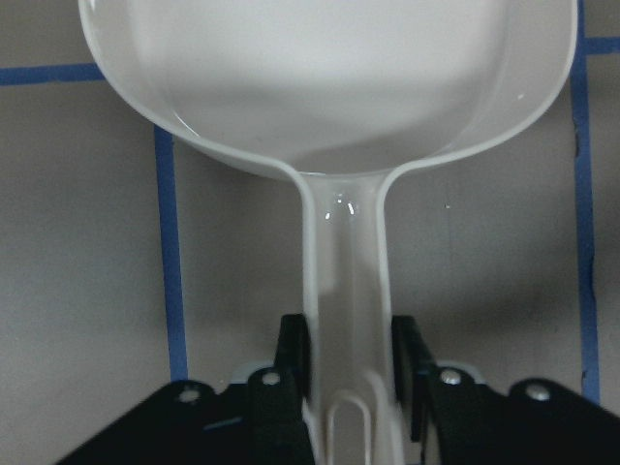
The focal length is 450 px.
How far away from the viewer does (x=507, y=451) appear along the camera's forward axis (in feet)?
0.25

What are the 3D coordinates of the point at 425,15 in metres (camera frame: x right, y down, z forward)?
(0.056, -0.112, 0.234)

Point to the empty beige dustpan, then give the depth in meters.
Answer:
(329, 77), 0.241 meters

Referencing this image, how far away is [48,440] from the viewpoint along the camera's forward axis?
10.13 inches

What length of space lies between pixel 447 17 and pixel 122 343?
0.25 meters

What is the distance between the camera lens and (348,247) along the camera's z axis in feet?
0.54

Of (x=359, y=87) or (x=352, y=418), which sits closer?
(x=352, y=418)

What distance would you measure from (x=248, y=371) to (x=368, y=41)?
0.620 feet

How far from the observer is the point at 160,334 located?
258 millimetres

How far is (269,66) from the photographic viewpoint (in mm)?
236

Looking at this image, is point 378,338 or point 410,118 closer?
point 378,338

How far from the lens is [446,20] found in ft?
0.77

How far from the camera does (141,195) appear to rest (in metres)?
0.26

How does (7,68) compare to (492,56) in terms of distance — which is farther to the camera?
(7,68)

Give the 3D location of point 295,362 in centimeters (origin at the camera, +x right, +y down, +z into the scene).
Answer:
(-0.6, 3.6, 12.3)

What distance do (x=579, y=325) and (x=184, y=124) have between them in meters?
0.24

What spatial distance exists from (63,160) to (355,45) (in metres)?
0.17

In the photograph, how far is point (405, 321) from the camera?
0.488 feet
